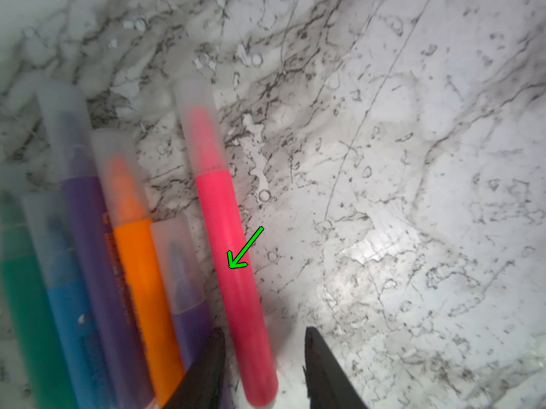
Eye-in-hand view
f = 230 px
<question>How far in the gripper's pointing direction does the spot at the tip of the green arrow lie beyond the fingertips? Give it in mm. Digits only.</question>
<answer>12</answer>
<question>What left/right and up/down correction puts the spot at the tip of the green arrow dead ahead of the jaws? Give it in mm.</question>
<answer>left: 13 and up: 25</answer>
